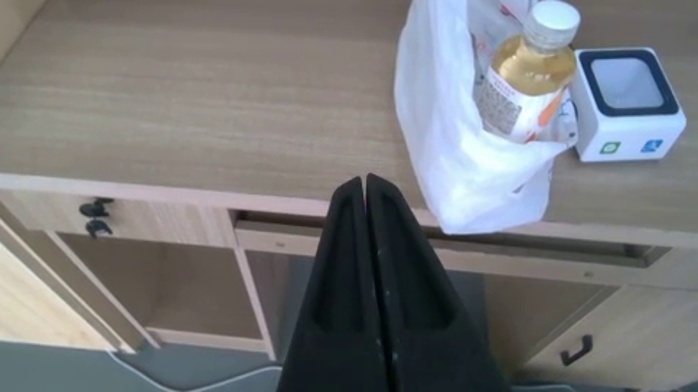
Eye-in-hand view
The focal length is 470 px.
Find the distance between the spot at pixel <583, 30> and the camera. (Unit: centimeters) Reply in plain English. The camera is separated from the spot at pixel <583, 30> by 68.6 cm.
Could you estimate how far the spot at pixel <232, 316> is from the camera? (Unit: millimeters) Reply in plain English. Relative to the camera, the spot at pixel <232, 316> sits at a depth of 1045 mm.
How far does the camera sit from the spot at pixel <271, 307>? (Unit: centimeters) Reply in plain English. The spot at pixel <271, 307> lies at roughly 93.7 cm from the camera.
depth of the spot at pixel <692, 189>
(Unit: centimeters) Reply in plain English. Measured from the camera, the spot at pixel <692, 189> is 52.9 cm away.
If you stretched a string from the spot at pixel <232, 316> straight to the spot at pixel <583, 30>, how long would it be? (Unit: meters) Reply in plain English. The Euclidean distance from the spot at pixel <232, 316> to the spot at pixel <583, 30> measures 0.849 m.
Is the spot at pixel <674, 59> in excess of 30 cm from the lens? yes
